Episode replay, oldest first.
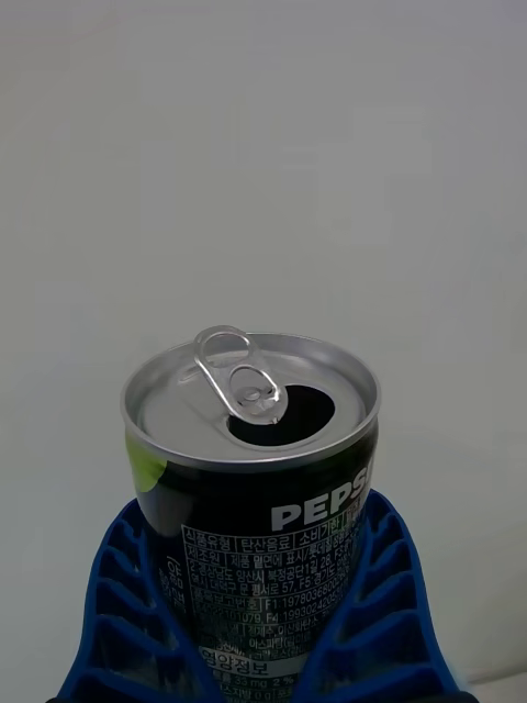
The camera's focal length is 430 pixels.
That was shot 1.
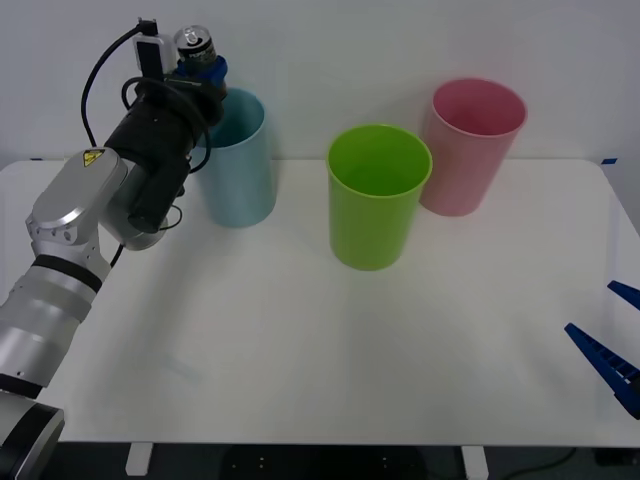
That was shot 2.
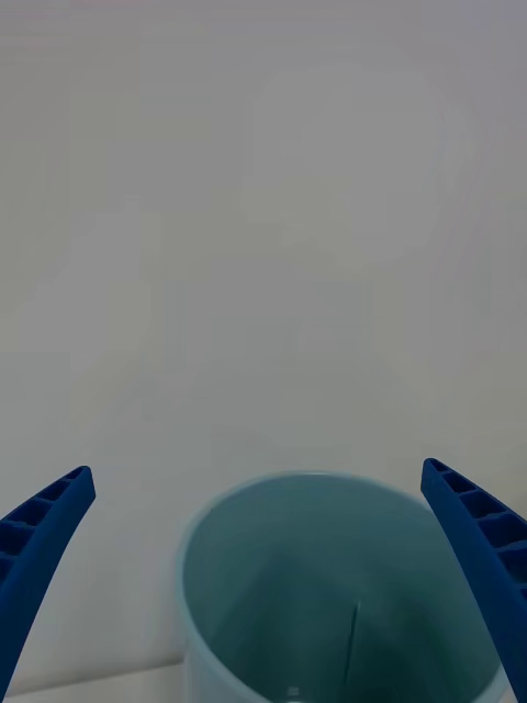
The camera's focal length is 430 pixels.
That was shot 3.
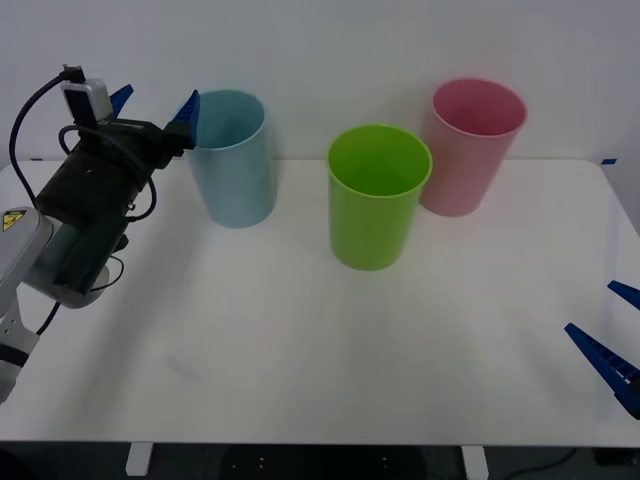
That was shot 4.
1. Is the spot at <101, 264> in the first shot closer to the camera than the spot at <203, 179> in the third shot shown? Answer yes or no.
Yes.
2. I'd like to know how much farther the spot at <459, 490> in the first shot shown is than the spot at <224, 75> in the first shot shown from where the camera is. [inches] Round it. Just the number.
4
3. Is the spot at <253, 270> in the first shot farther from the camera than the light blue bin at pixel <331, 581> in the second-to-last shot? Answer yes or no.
No.
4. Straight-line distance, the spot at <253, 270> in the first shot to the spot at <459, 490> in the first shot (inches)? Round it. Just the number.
9
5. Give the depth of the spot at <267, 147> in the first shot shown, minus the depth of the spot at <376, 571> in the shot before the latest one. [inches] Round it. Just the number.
-3
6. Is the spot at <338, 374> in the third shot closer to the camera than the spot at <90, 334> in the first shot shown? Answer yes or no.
No.
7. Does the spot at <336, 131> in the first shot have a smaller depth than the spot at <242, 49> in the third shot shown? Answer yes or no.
Yes.
